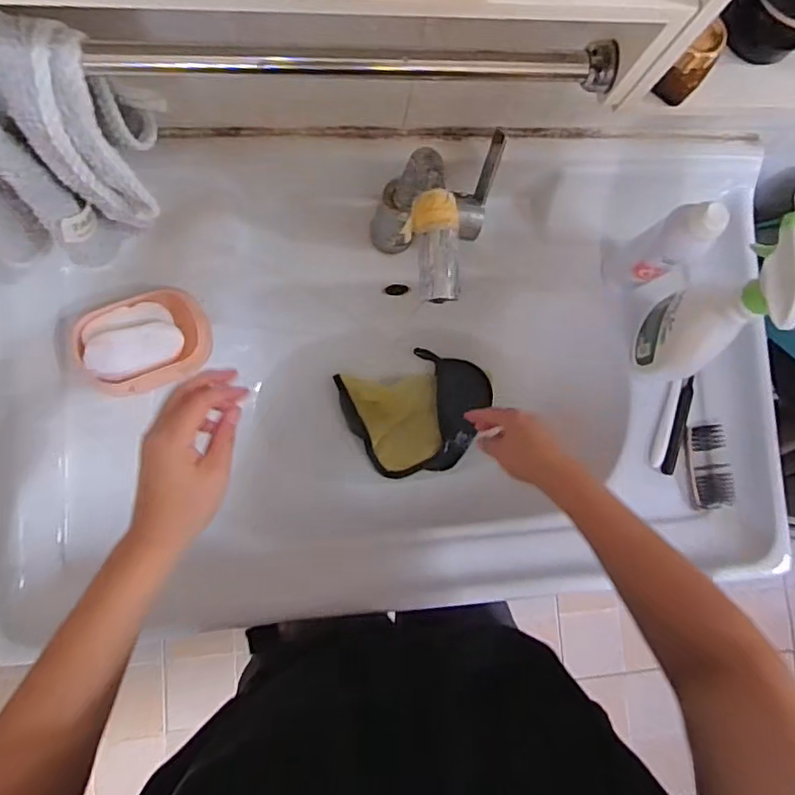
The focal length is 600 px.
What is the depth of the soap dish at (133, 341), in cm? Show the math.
Opposite edges: (76, 362), (208, 319)
True span ≈ 13.9 cm
Span in the image = √((208 − 76)² + (362 − 319)²) = 139 px
Distance from the camera = focal length × true span ÷ span in the image = 600 × 13.9 ÷ 139 = 60.0 cm
